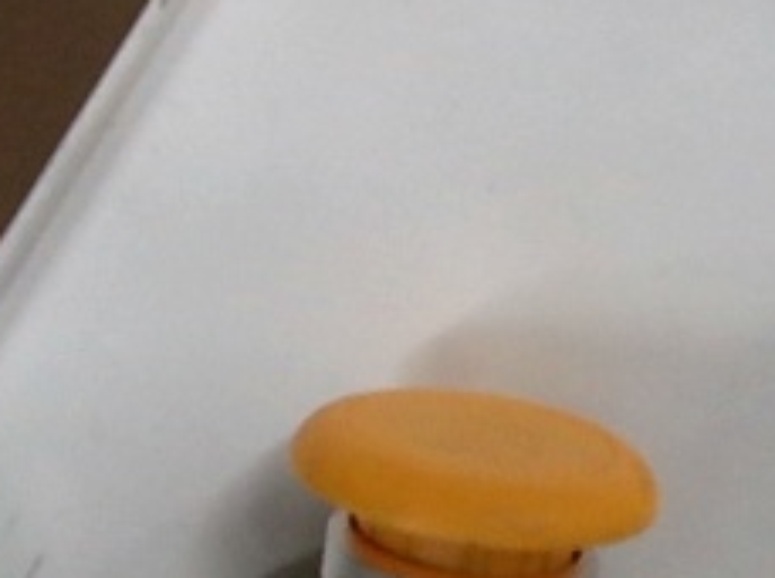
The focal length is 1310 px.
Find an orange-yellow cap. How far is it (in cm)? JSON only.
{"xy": [478, 488], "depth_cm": 13.1}
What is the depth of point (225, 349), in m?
0.163
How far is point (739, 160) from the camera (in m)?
0.162
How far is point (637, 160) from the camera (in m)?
0.162
